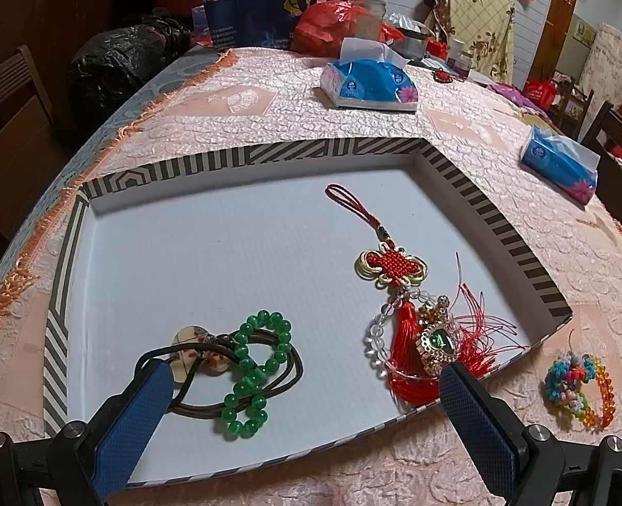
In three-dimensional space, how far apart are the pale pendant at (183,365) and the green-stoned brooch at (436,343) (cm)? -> 14.5 centimetres
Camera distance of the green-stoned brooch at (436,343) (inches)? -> 6.7 inches
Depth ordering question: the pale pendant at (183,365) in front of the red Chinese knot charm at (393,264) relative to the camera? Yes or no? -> Yes
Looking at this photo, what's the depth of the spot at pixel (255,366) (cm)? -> 16.0 centimetres
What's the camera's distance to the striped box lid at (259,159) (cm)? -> 26.4 centimetres
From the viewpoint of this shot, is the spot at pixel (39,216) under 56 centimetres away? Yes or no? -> Yes
